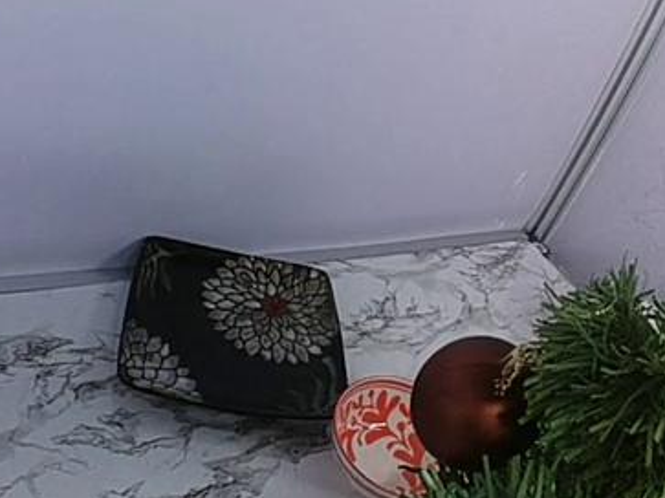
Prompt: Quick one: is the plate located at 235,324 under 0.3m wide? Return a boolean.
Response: true

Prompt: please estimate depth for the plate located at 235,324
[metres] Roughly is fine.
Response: 0.56m

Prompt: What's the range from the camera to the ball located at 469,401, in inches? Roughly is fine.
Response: 7in

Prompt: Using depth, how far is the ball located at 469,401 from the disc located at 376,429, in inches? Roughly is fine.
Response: 13in

